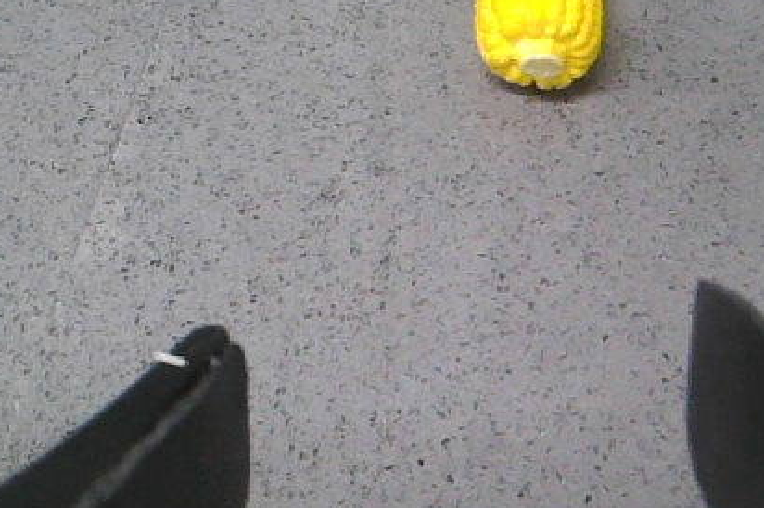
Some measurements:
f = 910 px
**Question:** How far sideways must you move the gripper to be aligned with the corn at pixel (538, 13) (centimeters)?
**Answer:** Right: 2.7 centimeters

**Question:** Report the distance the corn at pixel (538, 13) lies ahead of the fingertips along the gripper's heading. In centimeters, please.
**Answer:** 24.3 centimeters

